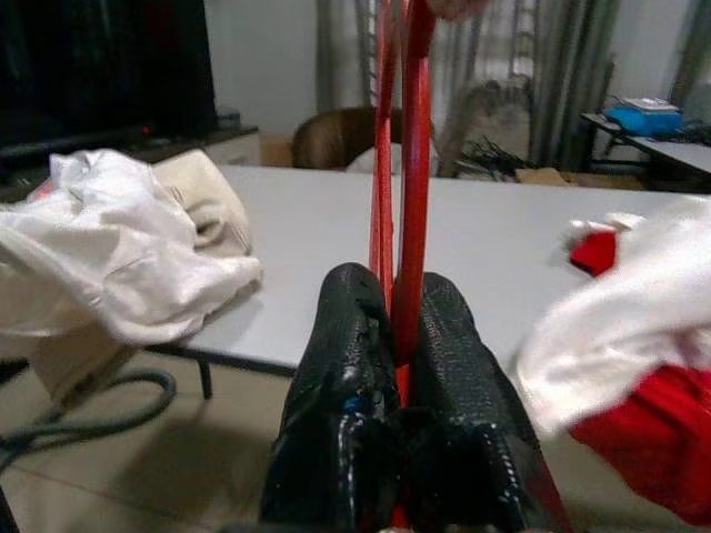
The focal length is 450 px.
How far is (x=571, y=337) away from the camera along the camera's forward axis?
0.308 m

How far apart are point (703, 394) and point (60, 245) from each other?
1.520 ft

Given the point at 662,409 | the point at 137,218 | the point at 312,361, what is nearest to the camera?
the point at 312,361

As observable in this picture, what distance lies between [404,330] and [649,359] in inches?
12.51

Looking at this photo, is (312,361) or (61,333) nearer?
(312,361)

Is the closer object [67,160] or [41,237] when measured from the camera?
[41,237]

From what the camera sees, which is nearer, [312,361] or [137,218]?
[312,361]

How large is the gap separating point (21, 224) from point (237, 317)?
0.178 metres

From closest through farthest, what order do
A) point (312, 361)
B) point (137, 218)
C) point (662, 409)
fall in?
point (312, 361) < point (662, 409) < point (137, 218)

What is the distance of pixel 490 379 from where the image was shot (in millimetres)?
62

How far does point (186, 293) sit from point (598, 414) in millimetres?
343

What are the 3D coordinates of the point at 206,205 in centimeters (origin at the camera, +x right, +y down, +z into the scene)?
(-17.3, -7.3, 52.5)

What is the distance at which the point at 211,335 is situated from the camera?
1.256 ft

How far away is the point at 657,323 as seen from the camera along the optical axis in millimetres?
307

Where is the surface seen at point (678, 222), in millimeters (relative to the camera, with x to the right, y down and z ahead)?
(255, -36, 350)

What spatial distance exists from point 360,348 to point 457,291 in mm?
27

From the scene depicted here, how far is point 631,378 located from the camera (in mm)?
300

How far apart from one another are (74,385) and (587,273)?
1.706 feet

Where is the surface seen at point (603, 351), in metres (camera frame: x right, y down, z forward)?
(0.170, 0.056, 0.303)

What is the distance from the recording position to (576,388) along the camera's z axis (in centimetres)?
29.2

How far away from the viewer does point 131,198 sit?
16.36 inches

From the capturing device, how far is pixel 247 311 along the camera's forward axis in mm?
420

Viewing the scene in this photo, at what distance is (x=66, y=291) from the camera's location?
0.343 metres
